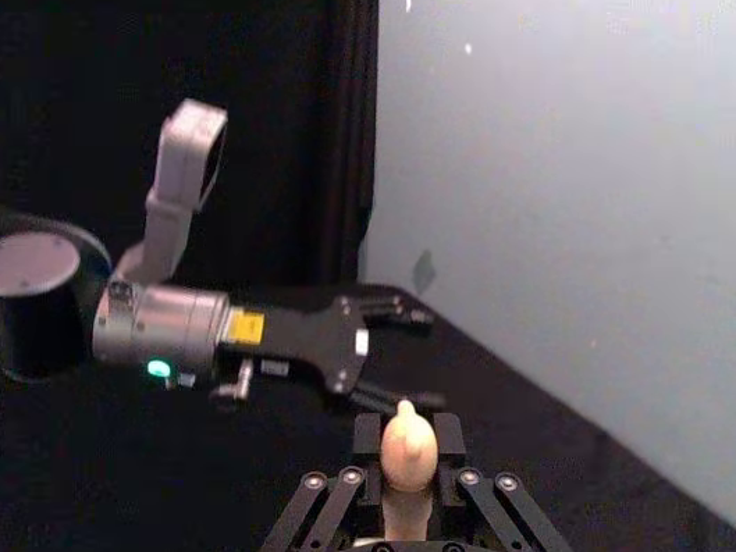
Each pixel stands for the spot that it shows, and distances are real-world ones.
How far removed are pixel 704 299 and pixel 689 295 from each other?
13mm

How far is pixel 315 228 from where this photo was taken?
1.02 metres

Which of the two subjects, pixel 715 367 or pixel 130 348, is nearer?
pixel 130 348

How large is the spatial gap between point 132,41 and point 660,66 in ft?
2.40

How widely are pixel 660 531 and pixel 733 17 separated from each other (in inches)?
15.61

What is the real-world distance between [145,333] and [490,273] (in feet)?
1.52

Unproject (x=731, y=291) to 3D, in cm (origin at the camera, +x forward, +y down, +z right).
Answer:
(42.2, 1.2, 28.6)

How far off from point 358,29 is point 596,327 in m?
0.65

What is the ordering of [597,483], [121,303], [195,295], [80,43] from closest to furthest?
[121,303] < [195,295] < [597,483] < [80,43]

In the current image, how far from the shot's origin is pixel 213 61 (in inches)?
34.46

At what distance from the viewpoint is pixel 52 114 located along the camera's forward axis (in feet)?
2.68

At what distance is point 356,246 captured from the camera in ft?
3.41

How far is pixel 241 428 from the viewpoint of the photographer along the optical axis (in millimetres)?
491

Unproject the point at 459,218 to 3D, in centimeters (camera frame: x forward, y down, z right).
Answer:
(75.5, -7.9, 12.7)

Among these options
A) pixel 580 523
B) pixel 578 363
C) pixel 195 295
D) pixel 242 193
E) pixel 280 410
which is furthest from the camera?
pixel 242 193

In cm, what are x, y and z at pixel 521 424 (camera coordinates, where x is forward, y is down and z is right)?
(53.7, 14.6, 15.0)

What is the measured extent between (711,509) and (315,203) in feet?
2.48

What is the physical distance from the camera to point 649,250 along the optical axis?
486 mm

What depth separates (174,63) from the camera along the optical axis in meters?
0.85

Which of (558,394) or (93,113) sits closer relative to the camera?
(558,394)

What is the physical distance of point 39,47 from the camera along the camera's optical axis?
0.78 meters

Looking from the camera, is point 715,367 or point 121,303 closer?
point 121,303

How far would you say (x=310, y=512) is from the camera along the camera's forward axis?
0.13m
